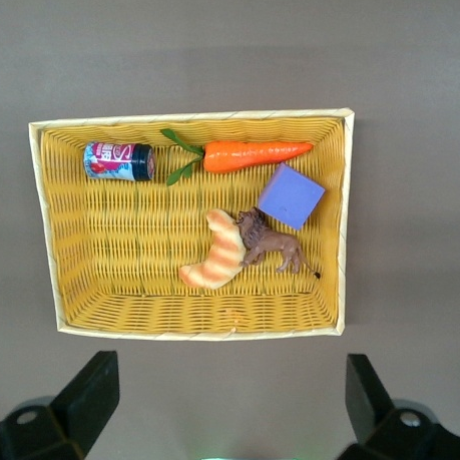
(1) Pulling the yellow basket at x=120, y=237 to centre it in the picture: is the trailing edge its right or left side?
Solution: left
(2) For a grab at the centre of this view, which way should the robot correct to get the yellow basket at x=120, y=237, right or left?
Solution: left
